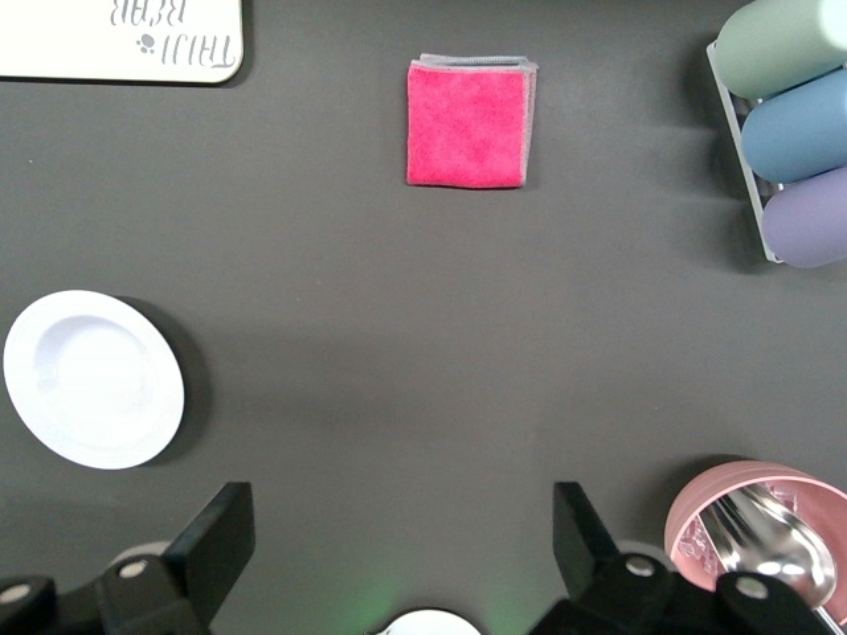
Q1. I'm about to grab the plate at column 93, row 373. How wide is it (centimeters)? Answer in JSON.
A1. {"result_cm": 22}

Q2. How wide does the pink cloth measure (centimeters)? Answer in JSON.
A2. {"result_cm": 12}

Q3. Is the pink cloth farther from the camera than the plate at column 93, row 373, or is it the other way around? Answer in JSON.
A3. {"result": "plate"}

